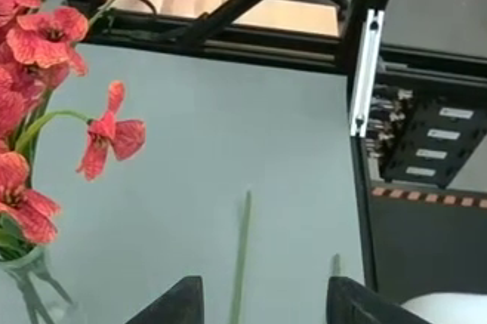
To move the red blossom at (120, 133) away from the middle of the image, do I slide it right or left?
left
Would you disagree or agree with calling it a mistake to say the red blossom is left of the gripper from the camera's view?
disagree
